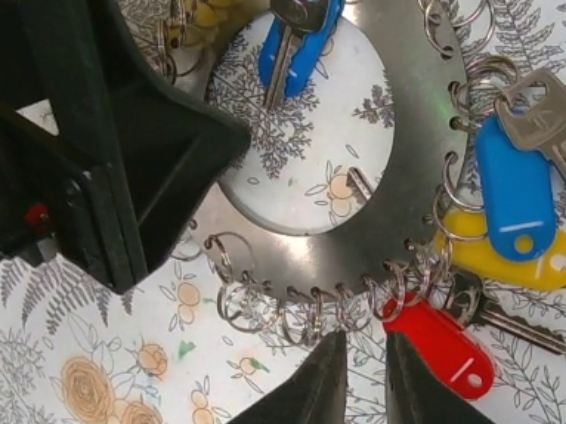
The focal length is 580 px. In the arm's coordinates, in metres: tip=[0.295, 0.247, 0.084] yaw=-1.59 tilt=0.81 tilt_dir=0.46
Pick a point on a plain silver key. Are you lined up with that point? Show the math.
Plain silver key: at (473, 306)
Spot straight below the gripper: (450, 291)
Offset right in the picture ~ 0.009 m
Offset up in the picture ~ -0.005 m
Picture right, in the arm's axes = (cos(yaw), sin(yaw)) = (cos(-1.59), sin(-1.59)) = (-0.019, -1.000)
Picture up, in the arm's axes = (-sin(yaw), cos(yaw)) = (1.000, -0.019)
Move = offset right * picture right + offset up * picture up = 0.009 * (-0.019, -1.000) + (-0.005) * (1.000, -0.019) = (-0.005, -0.009) m
Goal = tip + move = (0.295, 0.247) + (-0.005, -0.009) = (0.290, 0.238) m
Distance to move = sqrt((-0.005)**2 + (-0.009)**2) = 0.010 m
Lined up (within 0.02 m)? 0.010 < 0.02, so yes
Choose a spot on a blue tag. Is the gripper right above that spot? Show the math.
Blue tag: at (515, 175)
Spot straight below the gripper: (450, 291)
Offset right in the picture ~ 0.024 m
Offset up in the picture ~ 0.042 m
Picture right, in the arm's axes = (cos(yaw), sin(yaw)) = (cos(-1.59), sin(-1.59)) = (-0.019, -1.000)
Picture up, in the arm's axes = (-sin(yaw), cos(yaw)) = (1.000, -0.019)
Move = offset right * picture right + offset up * picture up = 0.024 * (-0.019, -1.000) + 0.042 * (1.000, -0.019) = (0.042, -0.025) m
Goal = tip + move = (0.295, 0.247) + (0.042, -0.025) = (0.337, 0.222) m
Distance to move = sqrt(0.042**2 + (-0.025)**2) = 0.049 m
Lined up (within 0.02 m)? 0.049 >= 0.02, so no
